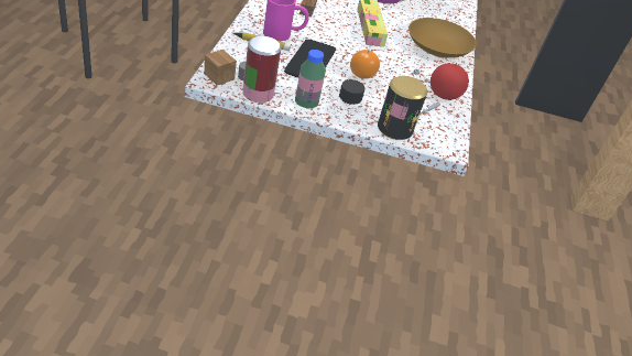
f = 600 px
**If I'm looking through this camera, how far away is the bowl at [442, 38]?
1) 0.43 meters
2) 2.89 meters
3) 1.54 meters
4) 0.82 meters**
3)

**Camera distance of pixel [7, 57]?
1) 2.47 meters
2) 3.54 meters**
1)

**If I'm looking through this camera, how far away is the can at [261, 68]?
1) 1.16 meters
2) 0.69 meters**
1)

**So how far away from us is the cap at [351, 92] in this picture?
1) 1.98 meters
2) 1.25 meters
3) 0.79 meters
4) 3.12 meters**
2)

**Camera-wise, pixel [504, 325] or pixel [228, 64], which is closer?
1) pixel [504, 325]
2) pixel [228, 64]**
2)

**The can at [261, 68] to the cap at [351, 92], how far?
1) 0.21 meters
2) 0.38 meters**
1)

